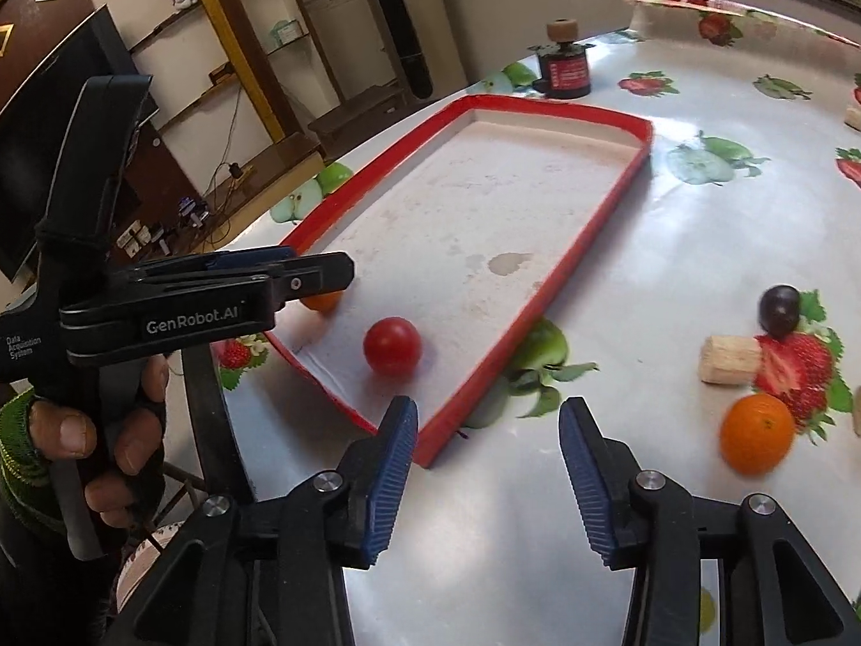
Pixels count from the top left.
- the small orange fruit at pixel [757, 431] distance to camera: 12.5 centimeters
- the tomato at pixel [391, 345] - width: 3.1 centimeters
